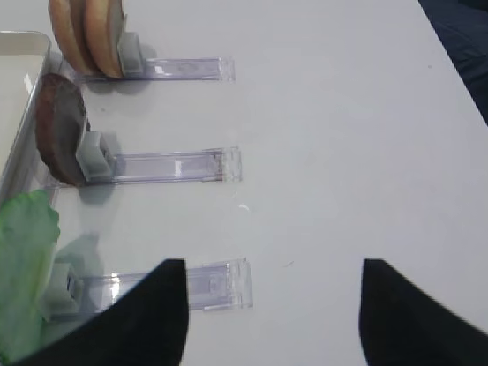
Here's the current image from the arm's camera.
How far the fingers are from the leaf at 21,265?
[A] 8.3 inches
[B] 14.5 inches
-> [A]
